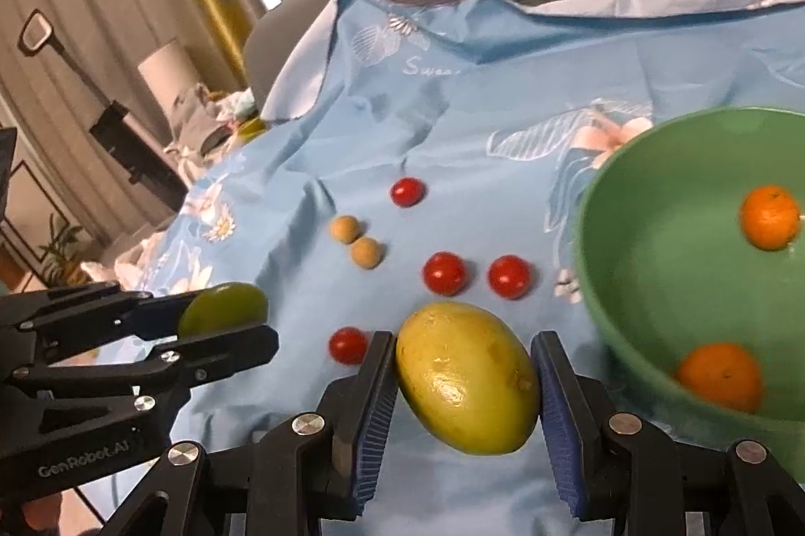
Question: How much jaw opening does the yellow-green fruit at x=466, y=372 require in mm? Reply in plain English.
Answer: Best guess: 32 millimeters.

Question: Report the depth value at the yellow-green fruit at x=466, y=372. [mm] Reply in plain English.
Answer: Approximately 97 millimeters.

